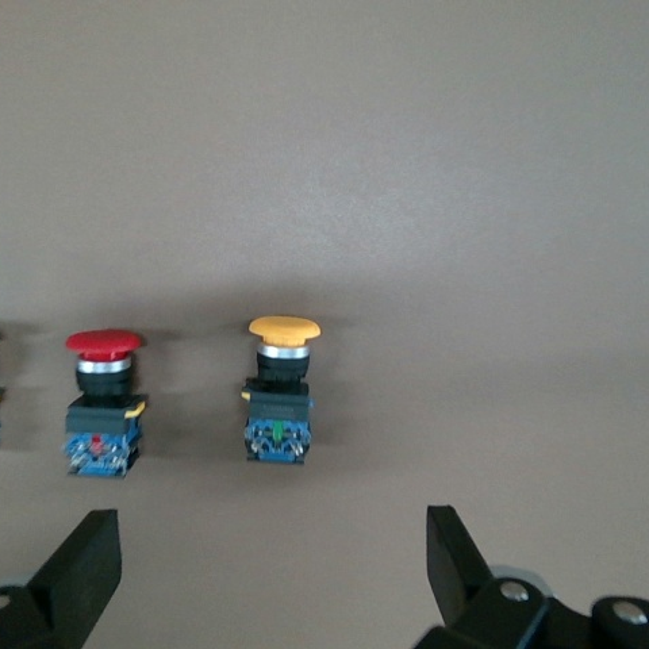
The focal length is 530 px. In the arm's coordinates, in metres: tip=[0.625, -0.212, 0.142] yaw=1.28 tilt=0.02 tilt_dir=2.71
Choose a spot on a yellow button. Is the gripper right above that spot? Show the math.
Yellow button: at (283, 386)
Where the gripper would land: (285, 411)
Error right in the picture ≈ -0.001 m
Error up in the picture ≈ 0.013 m
Picture right, in the arm's axes = (cos(yaw), sin(yaw)) = (cos(1.28), sin(1.28)) = (0.287, 0.958)
Picture up, in the arm's axes = (-sin(yaw), cos(yaw)) = (-0.958, 0.287)
Move = error right × picture right + error up × picture up = -0.001 × (0.287, 0.958) + 0.013 × (-0.958, 0.287) = (-0.013, 0.003) m
Goal = tip + move = (0.625, -0.212) + (-0.013, 0.003) = (0.612, -0.209) m
Distance to move = √((-0.013)² + 0.003²) = 0.013 m
Lined up (within 0.02 m)? 0.013 < 0.02, so yes
